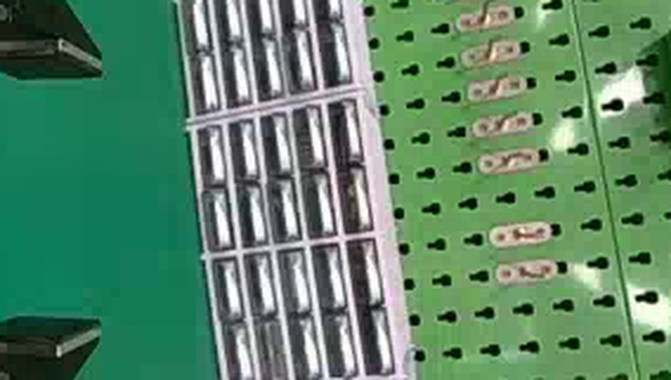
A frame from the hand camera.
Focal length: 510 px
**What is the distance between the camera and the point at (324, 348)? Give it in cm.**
Roughly 57.6 centimeters from the viewpoint.

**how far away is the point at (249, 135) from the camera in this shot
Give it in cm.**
I'd say 61.3 centimeters.

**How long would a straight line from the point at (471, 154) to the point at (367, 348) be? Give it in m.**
Estimated: 0.302 meters.

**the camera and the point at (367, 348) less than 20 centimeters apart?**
No

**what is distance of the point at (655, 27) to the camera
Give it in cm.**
Looks like 66.5 centimeters.

